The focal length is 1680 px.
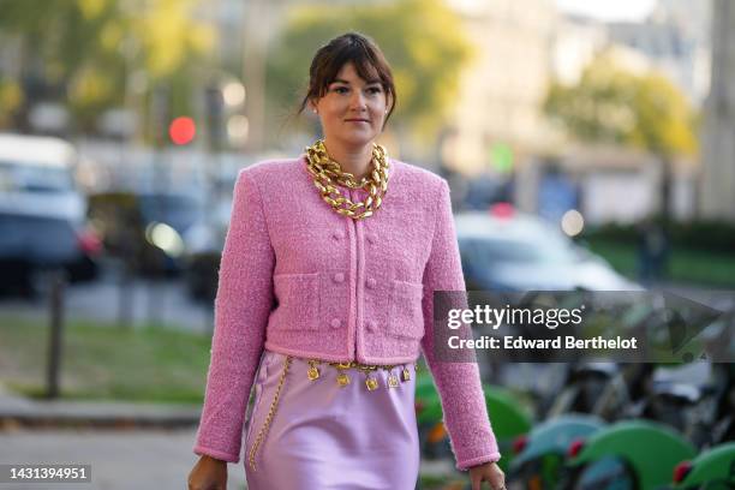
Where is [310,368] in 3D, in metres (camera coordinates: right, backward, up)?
(-0.13, -3.77, -0.28)

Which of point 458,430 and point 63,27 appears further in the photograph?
point 63,27

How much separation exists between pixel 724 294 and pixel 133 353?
33.9ft

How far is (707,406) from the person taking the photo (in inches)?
250

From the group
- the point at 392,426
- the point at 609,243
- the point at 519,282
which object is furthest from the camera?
the point at 609,243

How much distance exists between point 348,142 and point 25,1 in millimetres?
59503

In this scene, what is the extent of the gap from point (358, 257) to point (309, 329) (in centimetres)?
20

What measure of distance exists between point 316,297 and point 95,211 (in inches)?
1177

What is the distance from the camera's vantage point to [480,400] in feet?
13.0

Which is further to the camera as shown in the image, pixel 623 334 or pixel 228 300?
pixel 623 334

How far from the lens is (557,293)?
5445mm

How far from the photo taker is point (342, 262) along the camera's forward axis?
12.5 ft

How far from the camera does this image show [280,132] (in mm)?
4492

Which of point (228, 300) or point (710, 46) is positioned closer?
point (228, 300)

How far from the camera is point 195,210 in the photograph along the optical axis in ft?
107

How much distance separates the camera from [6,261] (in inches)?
829

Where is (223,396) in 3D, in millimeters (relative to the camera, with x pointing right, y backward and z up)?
(-329, -3850, -348)

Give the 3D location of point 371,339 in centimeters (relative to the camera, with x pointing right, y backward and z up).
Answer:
(1, -381, -21)

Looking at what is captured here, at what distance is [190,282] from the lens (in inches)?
1030

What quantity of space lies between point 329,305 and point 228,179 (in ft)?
154

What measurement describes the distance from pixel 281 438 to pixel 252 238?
472mm

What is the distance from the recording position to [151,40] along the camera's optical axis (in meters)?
66.5

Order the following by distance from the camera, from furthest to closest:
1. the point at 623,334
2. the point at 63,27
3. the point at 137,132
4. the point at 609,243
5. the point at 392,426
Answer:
the point at 137,132 → the point at 63,27 → the point at 609,243 → the point at 623,334 → the point at 392,426
